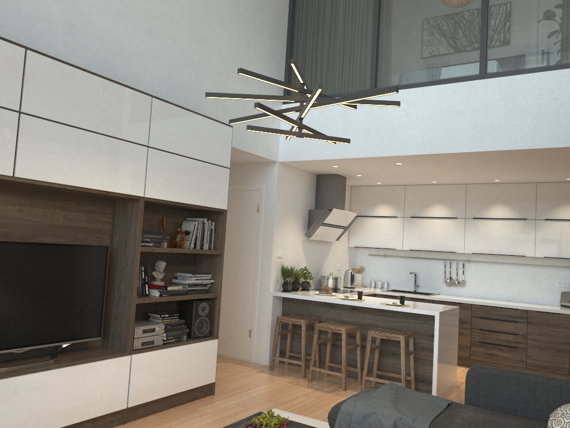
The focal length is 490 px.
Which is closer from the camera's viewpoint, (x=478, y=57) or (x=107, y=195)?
(x=107, y=195)

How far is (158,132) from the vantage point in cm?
388

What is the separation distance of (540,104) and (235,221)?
3570 mm

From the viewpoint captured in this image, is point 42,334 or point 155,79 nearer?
point 42,334

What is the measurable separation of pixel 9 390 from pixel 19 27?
2319 mm

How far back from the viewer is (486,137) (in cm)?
468

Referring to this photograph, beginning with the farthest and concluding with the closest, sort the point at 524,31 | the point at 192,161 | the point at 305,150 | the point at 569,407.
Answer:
the point at 305,150, the point at 524,31, the point at 192,161, the point at 569,407

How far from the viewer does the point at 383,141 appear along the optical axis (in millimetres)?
5232

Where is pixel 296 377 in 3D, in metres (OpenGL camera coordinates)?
(0.13, -1.75, -5.29)

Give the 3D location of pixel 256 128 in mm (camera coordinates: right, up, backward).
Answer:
(-151, 459, -2653)

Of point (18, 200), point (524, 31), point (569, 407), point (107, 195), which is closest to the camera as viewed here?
point (569, 407)

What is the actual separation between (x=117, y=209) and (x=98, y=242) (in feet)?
0.94

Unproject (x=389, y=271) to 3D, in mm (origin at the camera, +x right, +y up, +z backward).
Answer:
(1606, -882, -7554)

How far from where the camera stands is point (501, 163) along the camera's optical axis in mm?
5213

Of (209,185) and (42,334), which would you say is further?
(209,185)

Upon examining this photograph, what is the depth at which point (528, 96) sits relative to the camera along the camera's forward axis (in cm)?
451

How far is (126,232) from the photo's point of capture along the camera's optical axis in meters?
3.81

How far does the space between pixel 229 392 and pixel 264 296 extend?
1.46 metres

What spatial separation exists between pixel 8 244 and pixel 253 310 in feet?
10.7

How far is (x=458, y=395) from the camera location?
4980mm

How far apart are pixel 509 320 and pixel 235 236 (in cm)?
353

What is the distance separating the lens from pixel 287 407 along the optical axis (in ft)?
14.0

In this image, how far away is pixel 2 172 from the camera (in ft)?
9.42
